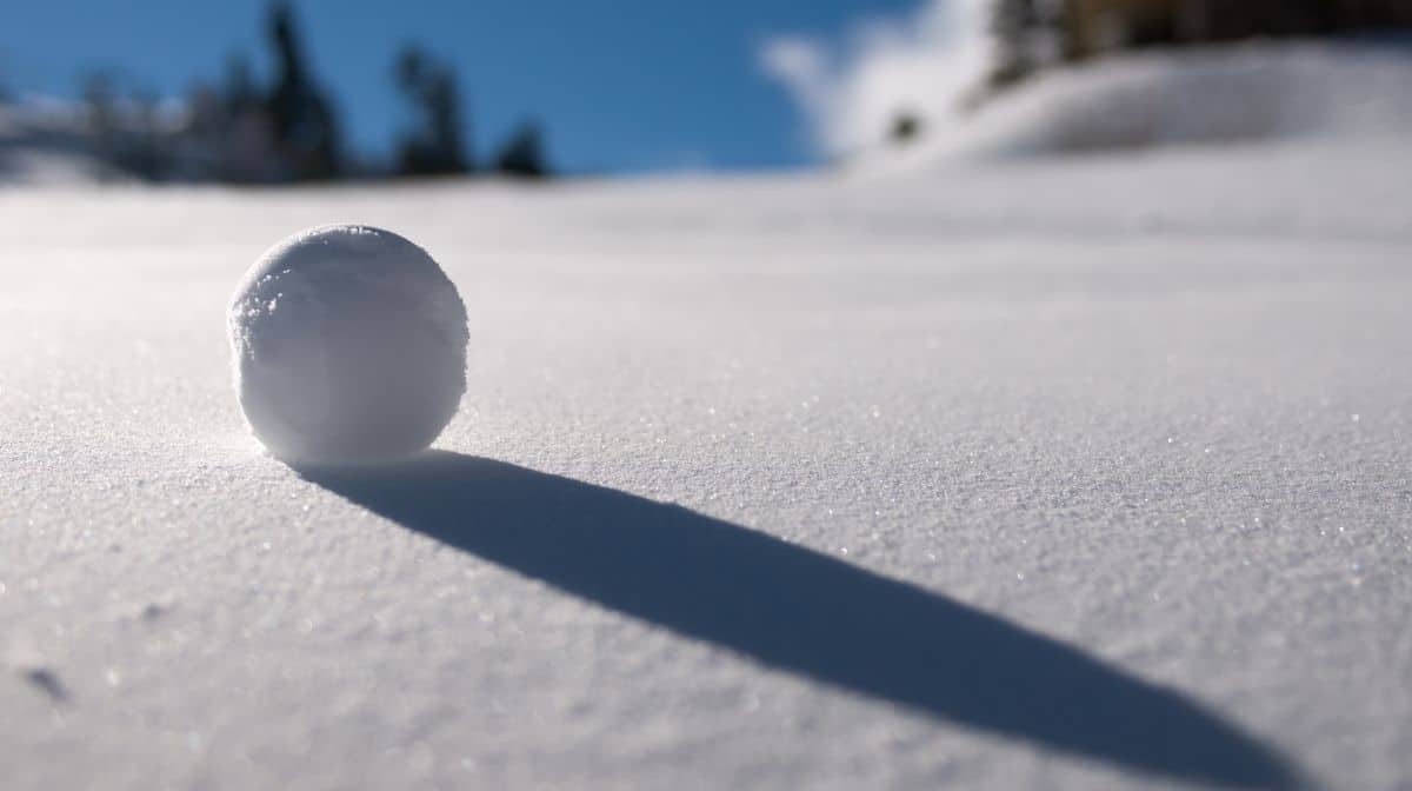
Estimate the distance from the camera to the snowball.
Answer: About 0.430 m.
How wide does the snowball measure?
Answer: Something like 0.083 m.
